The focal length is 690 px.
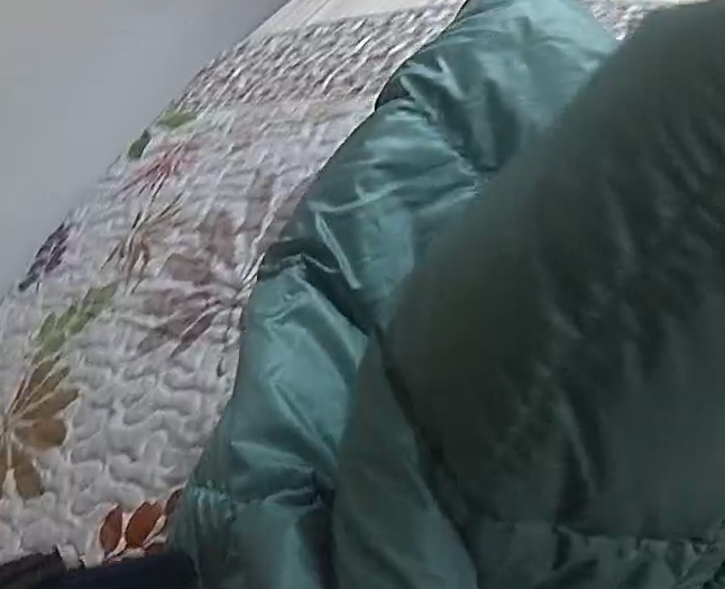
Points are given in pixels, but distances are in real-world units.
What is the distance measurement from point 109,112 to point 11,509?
0.953m

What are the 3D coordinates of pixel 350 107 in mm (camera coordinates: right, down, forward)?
(-11, -158, 565)

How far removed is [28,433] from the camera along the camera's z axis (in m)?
0.454

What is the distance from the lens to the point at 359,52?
25.07 inches

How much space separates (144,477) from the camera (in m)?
0.374

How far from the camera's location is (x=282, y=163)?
54.5 centimetres

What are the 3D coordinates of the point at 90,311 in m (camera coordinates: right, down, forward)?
(-0.218, 0.006, 0.526)

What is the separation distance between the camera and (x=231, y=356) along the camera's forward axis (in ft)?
1.345

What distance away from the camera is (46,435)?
444 millimetres

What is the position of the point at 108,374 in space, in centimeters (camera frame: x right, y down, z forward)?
(-17.7, 5.0, 45.6)

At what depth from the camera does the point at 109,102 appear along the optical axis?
3.902 ft

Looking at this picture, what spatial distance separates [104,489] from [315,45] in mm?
498

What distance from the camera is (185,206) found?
566 millimetres

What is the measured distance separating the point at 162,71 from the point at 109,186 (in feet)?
2.298

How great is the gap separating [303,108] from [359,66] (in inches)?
2.66

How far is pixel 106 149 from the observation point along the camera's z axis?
1.204 metres
